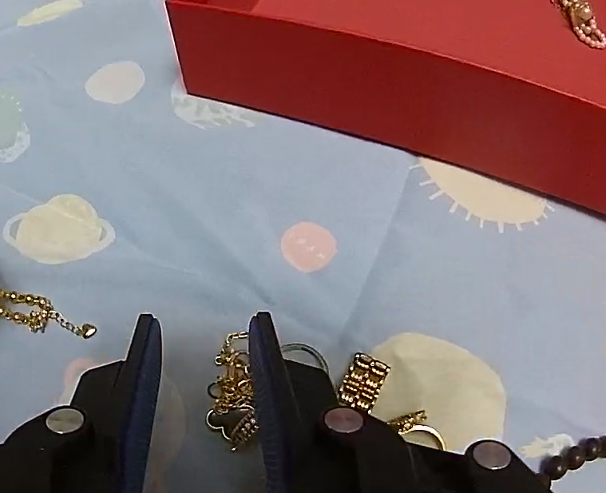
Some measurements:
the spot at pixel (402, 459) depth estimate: 0.07 m
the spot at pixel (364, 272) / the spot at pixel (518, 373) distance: 0.06 m
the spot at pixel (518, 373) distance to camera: 0.15 m
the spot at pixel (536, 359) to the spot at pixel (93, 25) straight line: 0.27 m
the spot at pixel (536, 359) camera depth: 0.15 m
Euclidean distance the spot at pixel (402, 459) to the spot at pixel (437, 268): 0.11 m
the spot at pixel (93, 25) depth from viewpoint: 0.24 m
